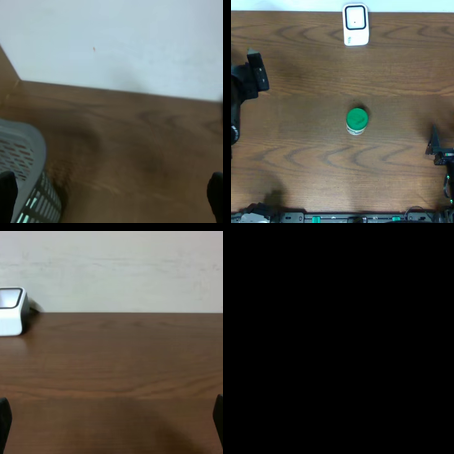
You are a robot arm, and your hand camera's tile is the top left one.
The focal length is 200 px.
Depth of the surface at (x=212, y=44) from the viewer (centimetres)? 51.5 centimetres
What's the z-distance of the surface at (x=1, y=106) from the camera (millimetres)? 745 millimetres
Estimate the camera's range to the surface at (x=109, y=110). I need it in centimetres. 68.3 centimetres
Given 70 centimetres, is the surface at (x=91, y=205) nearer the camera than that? Yep
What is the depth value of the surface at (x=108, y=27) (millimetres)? 552 millimetres
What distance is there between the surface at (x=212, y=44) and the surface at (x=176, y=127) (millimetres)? 250 millimetres
